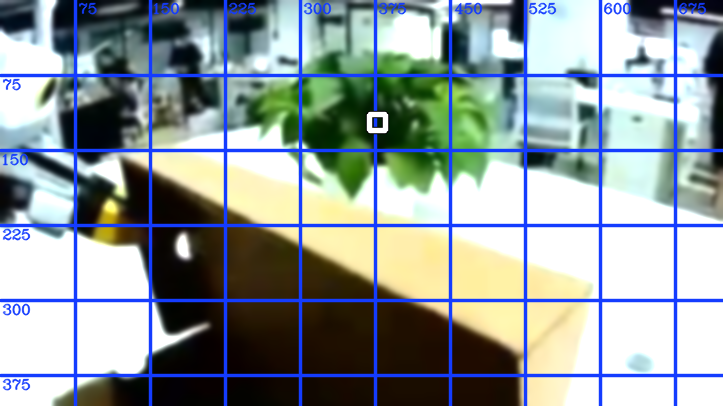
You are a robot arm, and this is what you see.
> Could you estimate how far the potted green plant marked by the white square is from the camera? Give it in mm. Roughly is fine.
611
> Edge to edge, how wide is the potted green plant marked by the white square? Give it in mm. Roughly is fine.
166
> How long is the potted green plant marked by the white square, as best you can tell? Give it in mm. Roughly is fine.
363
